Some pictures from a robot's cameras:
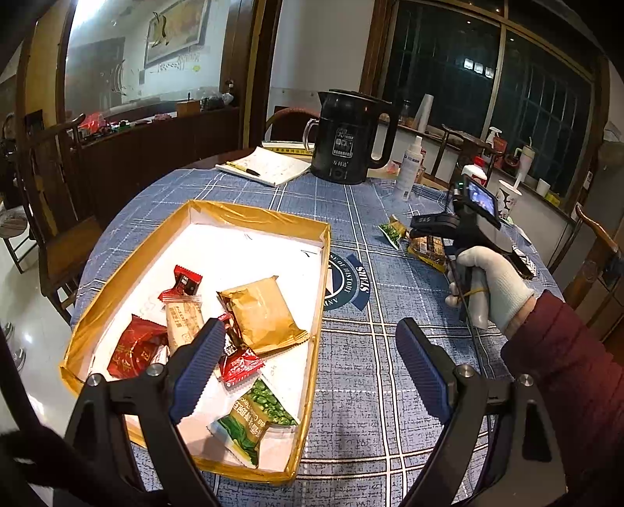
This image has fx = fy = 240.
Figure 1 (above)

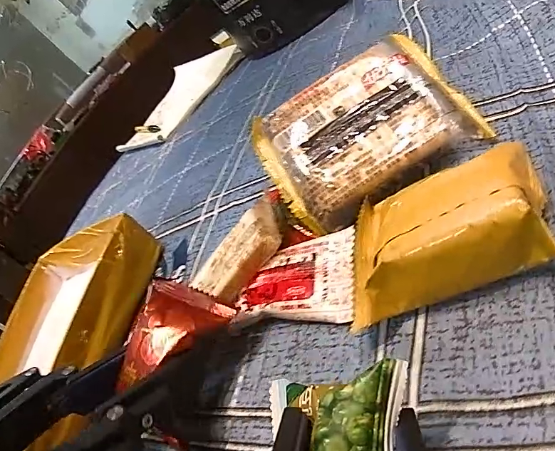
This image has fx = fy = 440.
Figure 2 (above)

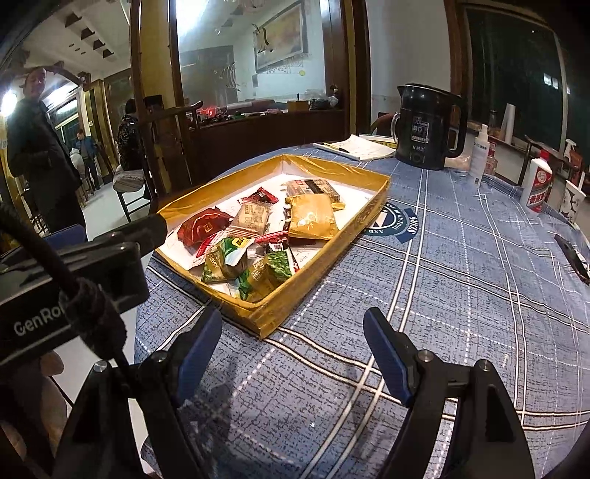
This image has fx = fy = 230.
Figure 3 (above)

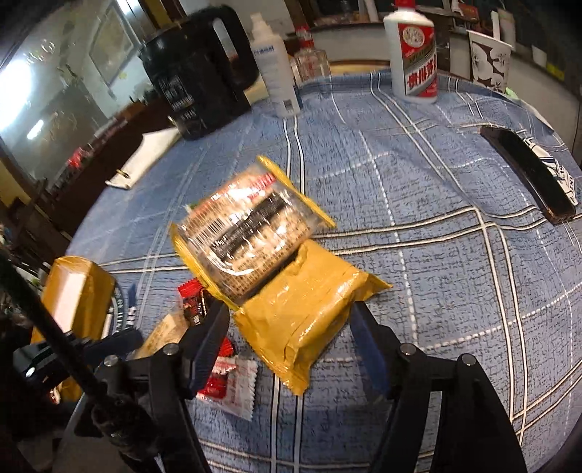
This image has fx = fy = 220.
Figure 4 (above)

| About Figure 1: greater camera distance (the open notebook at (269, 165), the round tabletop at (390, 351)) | open notebook |
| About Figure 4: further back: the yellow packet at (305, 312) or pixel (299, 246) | pixel (299, 246) |
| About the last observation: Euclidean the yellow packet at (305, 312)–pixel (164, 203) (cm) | 24.2 |
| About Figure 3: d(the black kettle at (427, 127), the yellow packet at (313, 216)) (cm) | 46.5 |
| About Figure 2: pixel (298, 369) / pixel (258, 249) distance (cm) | 5.5 |
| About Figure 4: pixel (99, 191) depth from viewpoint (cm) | 92.3 |
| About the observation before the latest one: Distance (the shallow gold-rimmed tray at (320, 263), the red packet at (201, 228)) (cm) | 15.6 |
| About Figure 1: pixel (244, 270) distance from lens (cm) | 29.6 |
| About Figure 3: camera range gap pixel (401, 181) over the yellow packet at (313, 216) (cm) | 16.9 |
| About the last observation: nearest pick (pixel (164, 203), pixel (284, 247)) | pixel (284, 247) |
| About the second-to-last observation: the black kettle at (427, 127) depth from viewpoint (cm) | 44.3 |
